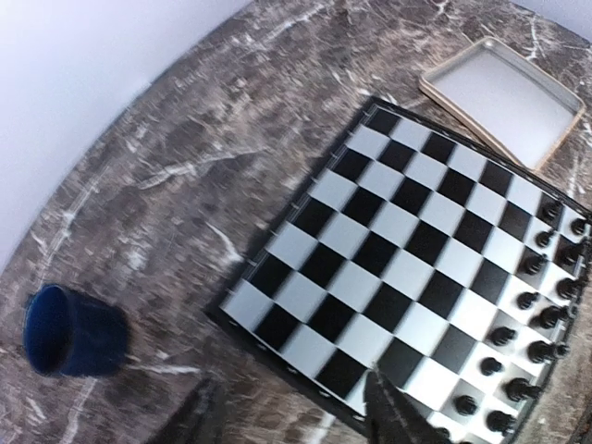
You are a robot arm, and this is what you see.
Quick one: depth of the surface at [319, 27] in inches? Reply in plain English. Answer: About 16.6 inches from the camera.
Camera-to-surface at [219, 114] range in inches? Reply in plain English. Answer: About 15.1 inches from the camera.
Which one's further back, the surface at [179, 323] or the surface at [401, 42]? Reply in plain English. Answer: It would be the surface at [401, 42].
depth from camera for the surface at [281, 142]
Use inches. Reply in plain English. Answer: 13.5 inches from the camera.
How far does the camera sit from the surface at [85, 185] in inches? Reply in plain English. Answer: The surface at [85, 185] sits about 15.8 inches away.
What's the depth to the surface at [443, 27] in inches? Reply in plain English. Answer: I'd say 14.6 inches.
